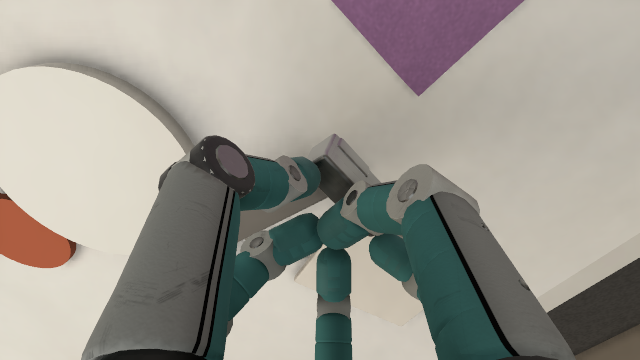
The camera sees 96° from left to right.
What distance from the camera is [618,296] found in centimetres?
133.9

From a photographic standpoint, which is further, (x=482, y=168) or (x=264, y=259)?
(x=482, y=168)

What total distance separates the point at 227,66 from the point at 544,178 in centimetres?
24.0

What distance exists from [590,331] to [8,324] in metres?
2.19

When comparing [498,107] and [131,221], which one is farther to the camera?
[131,221]

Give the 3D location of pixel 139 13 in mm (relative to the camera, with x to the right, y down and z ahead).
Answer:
(-107, -99, 171)

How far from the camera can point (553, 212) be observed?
0.23m

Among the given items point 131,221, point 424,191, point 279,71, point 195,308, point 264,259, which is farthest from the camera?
point 131,221

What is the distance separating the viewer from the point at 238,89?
19.2 centimetres

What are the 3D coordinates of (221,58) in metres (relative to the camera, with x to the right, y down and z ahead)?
(-0.062, -0.077, 0.182)

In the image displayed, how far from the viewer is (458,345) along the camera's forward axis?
43 mm

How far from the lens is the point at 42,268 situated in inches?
11.62

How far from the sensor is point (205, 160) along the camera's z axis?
2.64 inches

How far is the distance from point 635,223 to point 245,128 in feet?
1.04

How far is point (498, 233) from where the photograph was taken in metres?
0.24

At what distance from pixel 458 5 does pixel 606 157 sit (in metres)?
0.16

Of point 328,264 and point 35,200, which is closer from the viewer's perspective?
point 328,264

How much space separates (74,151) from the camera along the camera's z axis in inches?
8.10

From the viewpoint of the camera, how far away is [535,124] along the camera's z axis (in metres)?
0.19

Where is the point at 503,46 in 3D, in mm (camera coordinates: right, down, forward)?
(109, -79, 171)

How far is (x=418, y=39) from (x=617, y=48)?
0.12 m

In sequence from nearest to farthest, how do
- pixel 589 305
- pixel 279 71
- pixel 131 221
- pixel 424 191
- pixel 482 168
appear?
pixel 424 191 < pixel 279 71 < pixel 482 168 < pixel 131 221 < pixel 589 305

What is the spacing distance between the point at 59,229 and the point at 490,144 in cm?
35.2
